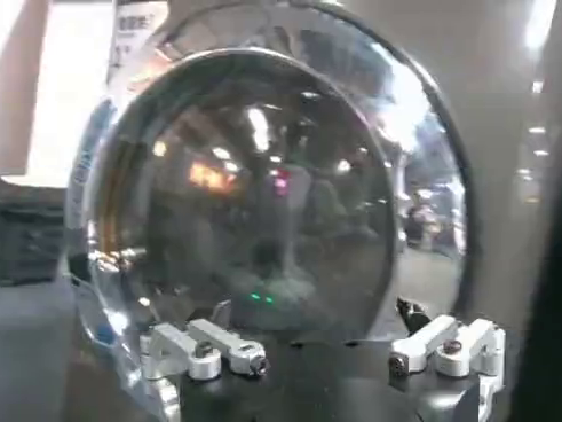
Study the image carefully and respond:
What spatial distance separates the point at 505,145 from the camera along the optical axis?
1.156ft

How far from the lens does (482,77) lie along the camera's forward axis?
14.18 inches

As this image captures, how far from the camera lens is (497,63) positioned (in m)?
0.355

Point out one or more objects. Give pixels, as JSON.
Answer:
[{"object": "door", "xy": [262, 195]}]

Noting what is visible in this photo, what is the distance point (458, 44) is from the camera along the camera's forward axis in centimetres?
36.9
